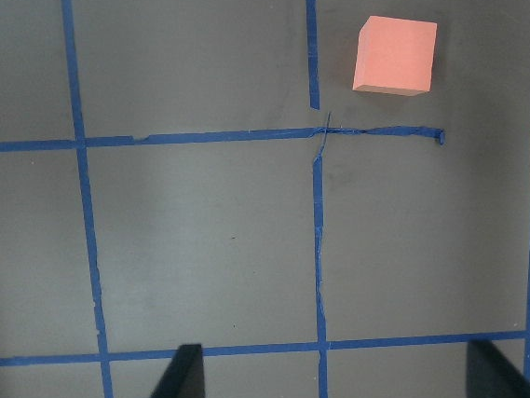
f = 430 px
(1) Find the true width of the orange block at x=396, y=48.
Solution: Close to 6.9 cm.
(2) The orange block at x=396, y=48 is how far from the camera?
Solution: The camera is 38.1 cm from the orange block at x=396, y=48.
